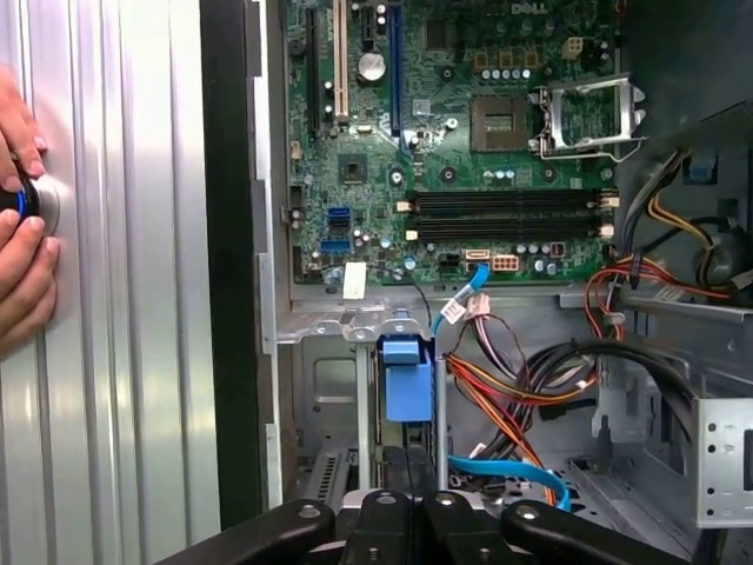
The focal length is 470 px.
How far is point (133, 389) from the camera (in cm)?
37.9
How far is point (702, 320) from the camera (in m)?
0.26
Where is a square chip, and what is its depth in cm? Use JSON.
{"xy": [498, 118], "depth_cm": 34.8}
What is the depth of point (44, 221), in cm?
35.9
